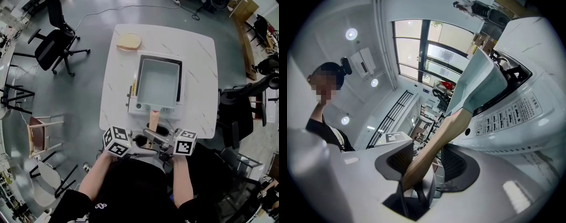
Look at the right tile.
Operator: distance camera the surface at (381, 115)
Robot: I'd estimate 13.8 ft.
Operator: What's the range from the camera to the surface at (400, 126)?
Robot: That's 13.6 ft.
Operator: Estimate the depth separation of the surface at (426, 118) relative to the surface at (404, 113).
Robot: The gap is 9.5 ft.
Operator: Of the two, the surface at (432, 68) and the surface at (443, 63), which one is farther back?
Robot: The surface at (432, 68), it's more distant.
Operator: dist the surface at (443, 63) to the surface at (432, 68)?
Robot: My estimate is 2.3 ft.
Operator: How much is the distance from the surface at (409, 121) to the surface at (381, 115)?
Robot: 7.8 ft or so.
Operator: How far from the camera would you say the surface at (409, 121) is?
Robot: 18.9 ft or so.
